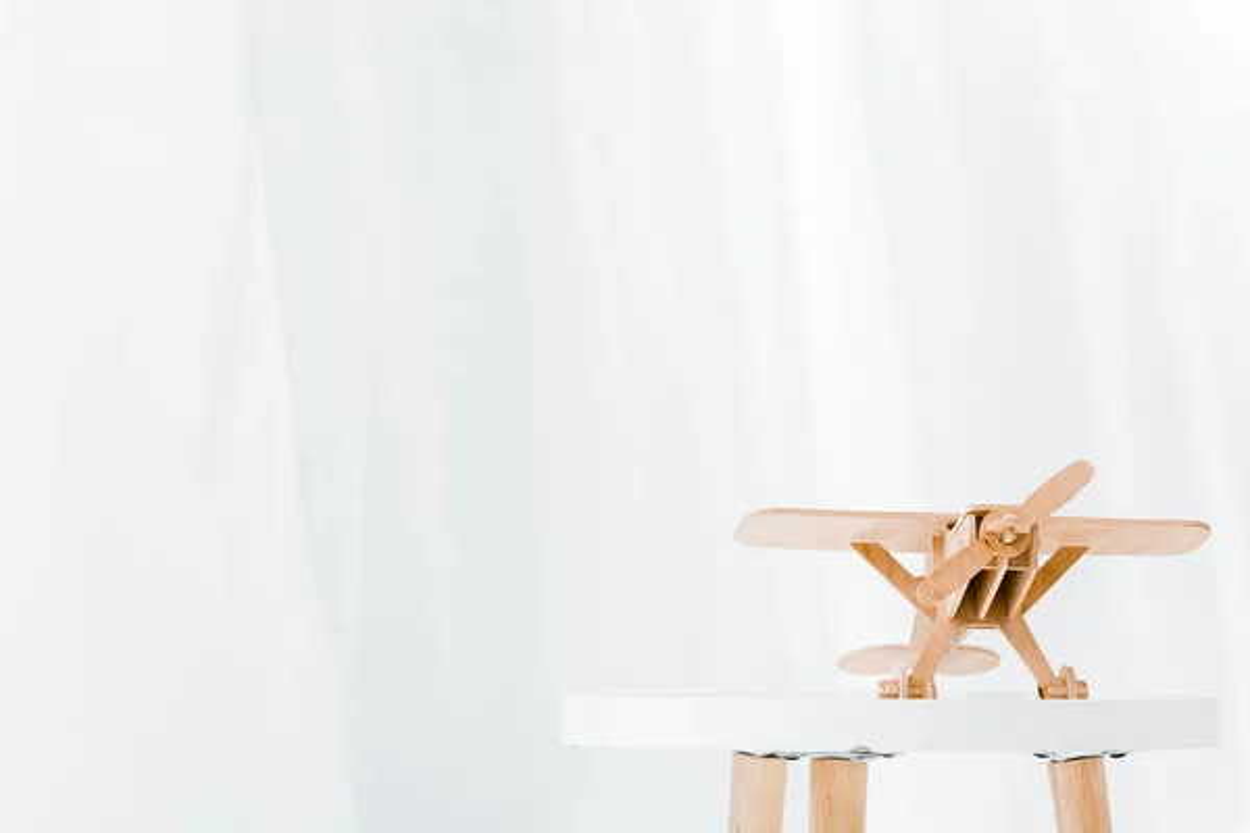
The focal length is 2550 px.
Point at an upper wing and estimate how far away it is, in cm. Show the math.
Location: (936, 525)
Edge pixels: (740, 525), (1207, 534)
Size in pixels = sqrt((1207 - 740)^2 + (534 - 525)^2) = 467 px
Physical size ≈ 23.3 cm
Distance from the camera = focal length * physical size / size in pixels = 2550 * 23.3 / 467 = 127.2 cm
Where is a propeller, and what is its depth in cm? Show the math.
Location: (1005, 532)
Edge pixels: (919, 600), (1090, 465)
Size in pixels = sqrt((1090 - 919)^2 + (600 - 465)^2) = 218 px
Physical size ≈ 10.4 cm
Distance from the camera = focal length * physical size / size in pixels = 2550 * 10.4 / 218 = 121.7 cm
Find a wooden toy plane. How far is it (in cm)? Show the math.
Location: (971, 573)
Edge pixels: (742, 540), (1205, 540)
Size in pixels = 1205 - 742 = 463 px
Physical size ≈ 22.8 cm
Distance from the camera = focal length * physical size / size in pixels = 2550 * 22.8 / 463 = 125.6 cm
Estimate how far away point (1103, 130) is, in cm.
173.5
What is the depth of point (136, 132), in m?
1.582
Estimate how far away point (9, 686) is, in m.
1.459
